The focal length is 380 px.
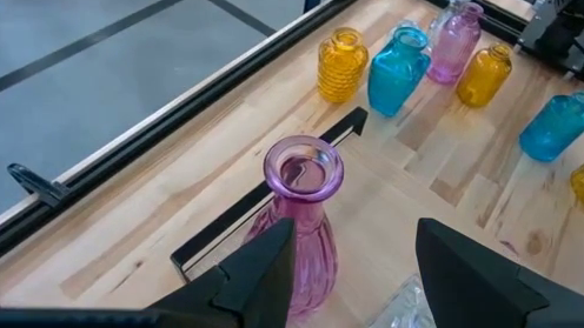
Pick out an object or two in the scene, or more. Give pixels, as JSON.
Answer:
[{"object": "upright pink vase", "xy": [299, 219]}]

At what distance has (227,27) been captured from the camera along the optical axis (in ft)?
6.74

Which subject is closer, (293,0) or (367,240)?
(367,240)

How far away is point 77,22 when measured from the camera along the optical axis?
197.6cm

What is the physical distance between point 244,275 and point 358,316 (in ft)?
0.74

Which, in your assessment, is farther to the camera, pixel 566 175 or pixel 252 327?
pixel 566 175

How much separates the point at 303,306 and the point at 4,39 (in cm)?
218.7

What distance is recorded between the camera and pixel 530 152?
1.817ft

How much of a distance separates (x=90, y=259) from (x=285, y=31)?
45.6cm

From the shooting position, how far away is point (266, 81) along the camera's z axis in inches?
23.92

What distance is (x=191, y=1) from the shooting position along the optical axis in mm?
2162

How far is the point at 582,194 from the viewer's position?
1.684ft

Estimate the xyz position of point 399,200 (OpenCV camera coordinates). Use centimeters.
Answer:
(9.4, 3.2, 32.6)

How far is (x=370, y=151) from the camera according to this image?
35.5 cm

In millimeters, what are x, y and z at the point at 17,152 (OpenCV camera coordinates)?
(-1024, -44, 1517)

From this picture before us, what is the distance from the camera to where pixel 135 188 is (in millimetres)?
484

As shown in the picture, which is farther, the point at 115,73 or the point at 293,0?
the point at 293,0

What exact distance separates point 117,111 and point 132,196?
1.33 meters
